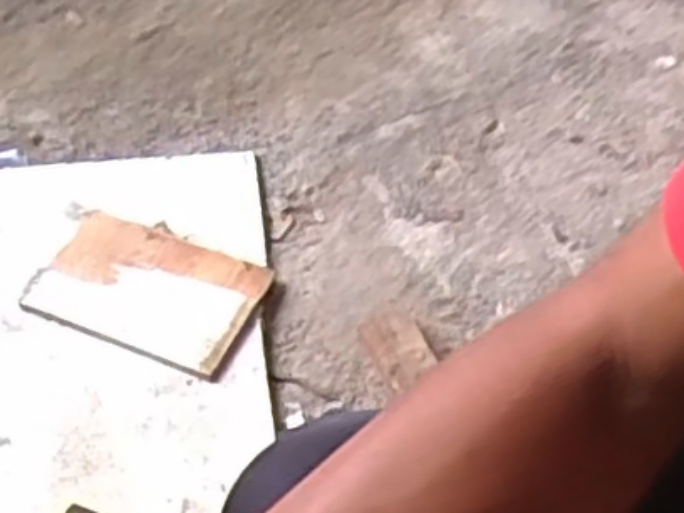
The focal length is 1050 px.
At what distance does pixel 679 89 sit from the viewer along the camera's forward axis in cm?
101.4

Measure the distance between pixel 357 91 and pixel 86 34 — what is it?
1.038 ft

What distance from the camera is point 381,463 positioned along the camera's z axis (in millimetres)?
357

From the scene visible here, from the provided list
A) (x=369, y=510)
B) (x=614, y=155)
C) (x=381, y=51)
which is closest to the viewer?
(x=369, y=510)

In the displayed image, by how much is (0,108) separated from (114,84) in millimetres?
116

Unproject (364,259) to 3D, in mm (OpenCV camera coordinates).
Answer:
(20, 2, 912)

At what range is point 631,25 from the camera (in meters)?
1.070

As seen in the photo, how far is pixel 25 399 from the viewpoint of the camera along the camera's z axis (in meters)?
0.823

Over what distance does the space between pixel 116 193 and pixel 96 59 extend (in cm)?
20.7

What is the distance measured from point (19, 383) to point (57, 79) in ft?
1.210

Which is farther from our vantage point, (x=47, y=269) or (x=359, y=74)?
(x=359, y=74)

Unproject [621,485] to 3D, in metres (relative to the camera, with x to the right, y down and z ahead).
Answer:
(0.095, 0.078, 0.360)

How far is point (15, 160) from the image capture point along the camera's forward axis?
1004 millimetres

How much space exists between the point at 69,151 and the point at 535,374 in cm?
74.8

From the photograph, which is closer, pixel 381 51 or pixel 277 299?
pixel 277 299

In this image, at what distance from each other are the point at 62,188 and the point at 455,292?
0.377 meters

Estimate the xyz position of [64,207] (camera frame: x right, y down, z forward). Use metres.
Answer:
(-0.256, -0.046, 0.963)

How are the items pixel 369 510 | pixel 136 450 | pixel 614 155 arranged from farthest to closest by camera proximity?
1. pixel 614 155
2. pixel 136 450
3. pixel 369 510

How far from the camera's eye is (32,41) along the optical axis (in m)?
1.110

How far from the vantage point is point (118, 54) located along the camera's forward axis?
1.106 m

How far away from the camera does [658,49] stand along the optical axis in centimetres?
104.7

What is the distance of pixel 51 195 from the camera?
0.966 meters

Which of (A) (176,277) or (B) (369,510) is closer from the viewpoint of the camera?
(B) (369,510)
